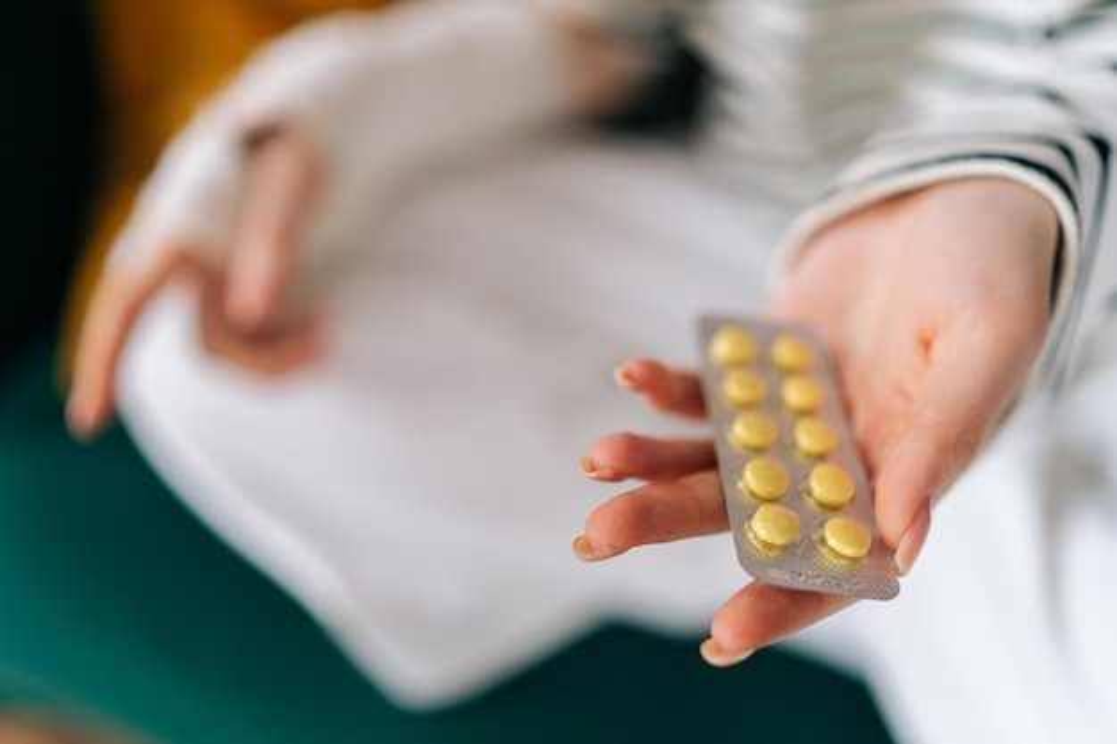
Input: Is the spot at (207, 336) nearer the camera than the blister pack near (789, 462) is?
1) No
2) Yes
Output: 1
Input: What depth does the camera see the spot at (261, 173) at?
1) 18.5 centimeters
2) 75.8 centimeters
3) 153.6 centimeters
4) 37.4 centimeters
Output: 2
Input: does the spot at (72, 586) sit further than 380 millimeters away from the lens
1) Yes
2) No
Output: 1
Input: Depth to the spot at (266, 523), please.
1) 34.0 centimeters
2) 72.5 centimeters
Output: 2
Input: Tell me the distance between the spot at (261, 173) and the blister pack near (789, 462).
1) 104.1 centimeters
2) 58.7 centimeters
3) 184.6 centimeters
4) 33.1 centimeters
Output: 4
